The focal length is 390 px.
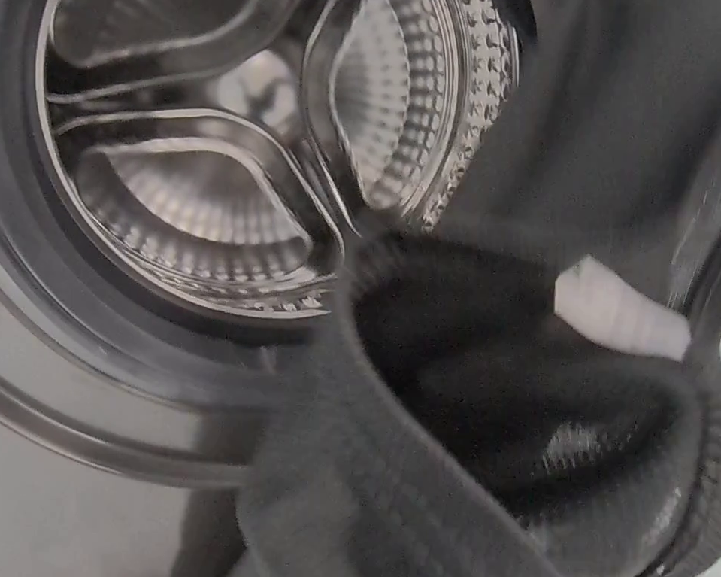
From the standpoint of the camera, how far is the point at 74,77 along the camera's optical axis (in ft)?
1.068

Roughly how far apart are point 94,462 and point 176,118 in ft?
1.124

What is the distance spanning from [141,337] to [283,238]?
1.065 feet

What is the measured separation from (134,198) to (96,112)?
0.102 m

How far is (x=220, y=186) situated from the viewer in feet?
1.424

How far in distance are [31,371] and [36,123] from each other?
0.407ft

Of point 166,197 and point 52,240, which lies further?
point 166,197

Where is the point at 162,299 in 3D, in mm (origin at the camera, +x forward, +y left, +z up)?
(225, 122, -4)

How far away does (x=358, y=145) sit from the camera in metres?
0.475

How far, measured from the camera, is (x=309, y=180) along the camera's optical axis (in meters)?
0.461

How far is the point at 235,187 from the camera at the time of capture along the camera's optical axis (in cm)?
44.0

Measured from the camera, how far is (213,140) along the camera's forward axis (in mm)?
403

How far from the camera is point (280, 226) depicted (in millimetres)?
480

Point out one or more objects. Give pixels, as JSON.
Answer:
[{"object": "black garment", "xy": [489, 422]}]

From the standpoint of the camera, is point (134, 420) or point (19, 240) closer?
point (19, 240)

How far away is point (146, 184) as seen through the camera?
0.403 meters

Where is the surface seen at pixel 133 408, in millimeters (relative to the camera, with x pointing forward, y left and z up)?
(190, 125, -63)

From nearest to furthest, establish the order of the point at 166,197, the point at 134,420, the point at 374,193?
the point at 134,420, the point at 166,197, the point at 374,193
